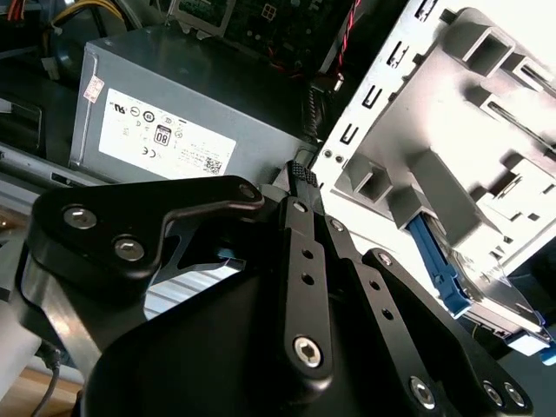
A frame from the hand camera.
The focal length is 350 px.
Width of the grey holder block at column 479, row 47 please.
about 5.4 cm
